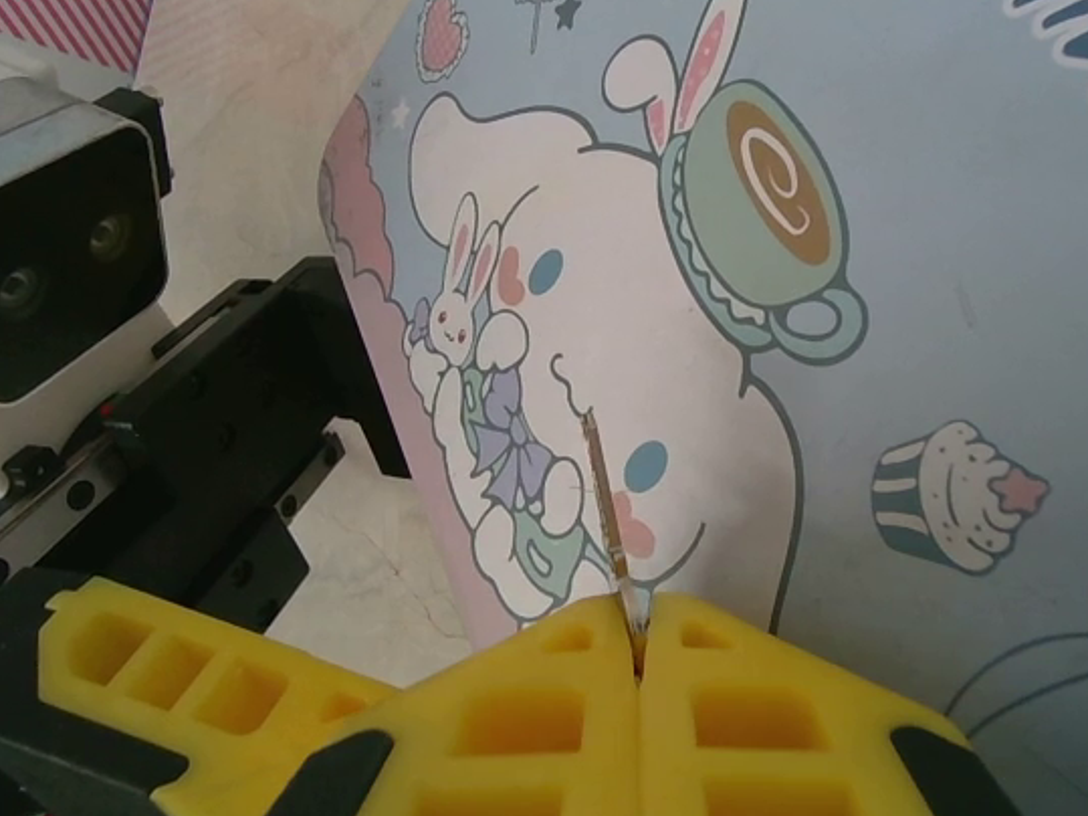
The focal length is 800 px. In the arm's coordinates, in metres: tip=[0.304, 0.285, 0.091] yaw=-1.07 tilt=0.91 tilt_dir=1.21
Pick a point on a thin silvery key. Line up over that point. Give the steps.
Thin silvery key: at (636, 619)
Going straight down, the gripper lands at: (667, 636)
Error right in the image ≈ 0.006 m (as if seen from straight overhead; perspective puts the point's pixel left of the landing spot)
Error up in the image ≈ 0.003 m
Image right, in the arm's axes = (cos(yaw), sin(yaw)) = (cos(-1.07), sin(-1.07)) = (0.480, -0.877)
Image up, in the arm's axes = (-sin(yaw), cos(yaw)) = (0.877, 0.480)
Move = error right · image right + error up · image up = 0.006 · (0.480, -0.877) + 0.003 · (0.877, 0.480) = (0.006, -0.004) m
Goal = tip + move = (0.304, 0.285) + (0.006, -0.004) = (0.310, 0.281) m
Length of the move = √(0.006² + (-0.004)²) = 0.007 m
Already lined up (within 0.02 m)? 0.007 < 0.02, so yes
